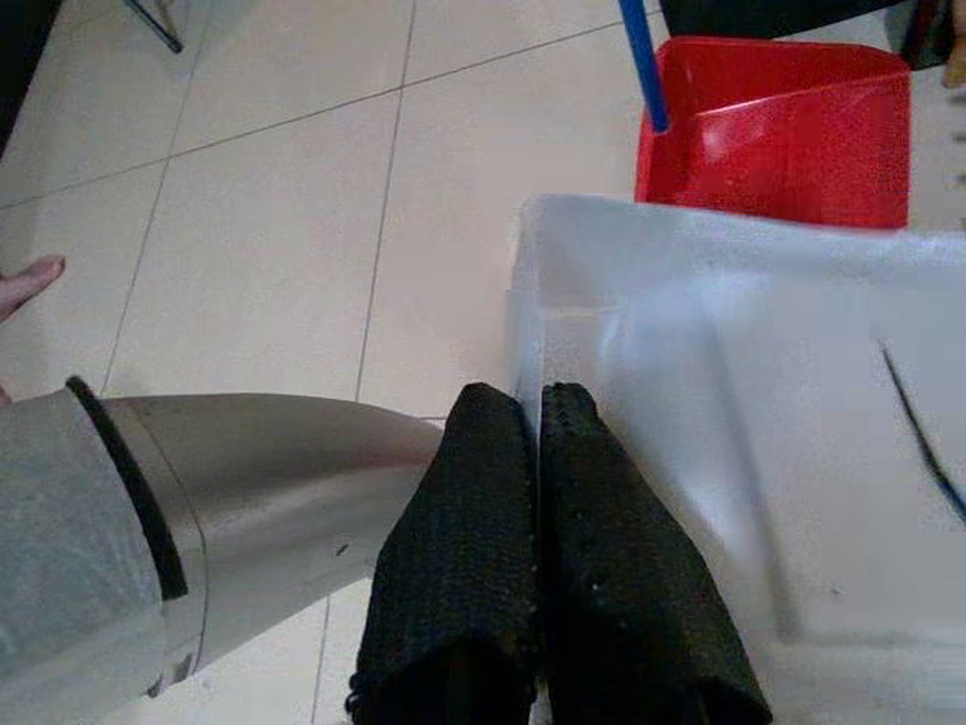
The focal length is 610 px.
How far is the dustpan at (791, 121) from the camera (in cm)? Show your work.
True size ≈ 27.9 cm
Endpoints: (645, 101), (909, 138)
Size in pixels = √((909 - 645)² + (138 - 101)²) = 267 px
Depth = focal length × true size / size in pixels = 610 × 27.9 / 267 = 63.7 cm
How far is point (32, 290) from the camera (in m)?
1.212
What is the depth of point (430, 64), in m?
0.965
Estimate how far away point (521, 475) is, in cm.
6.9
